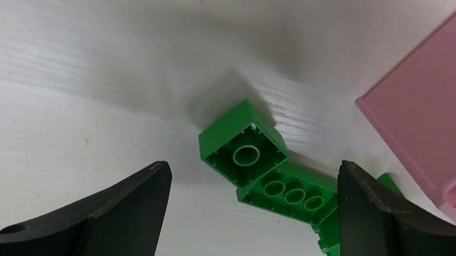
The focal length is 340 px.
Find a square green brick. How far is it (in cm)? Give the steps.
Location: (242, 146)
Edges: (220, 118), (262, 174)
Size in pixels = √((262 - 220)² + (174 - 118)²) = 70 px
True size ≈ 3.5 cm
Depth = focal length · true size / size in pixels = 340 · 3.5 / 70 = 17.0 cm
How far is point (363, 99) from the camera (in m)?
0.178
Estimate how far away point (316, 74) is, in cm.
16.6
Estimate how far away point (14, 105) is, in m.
0.146
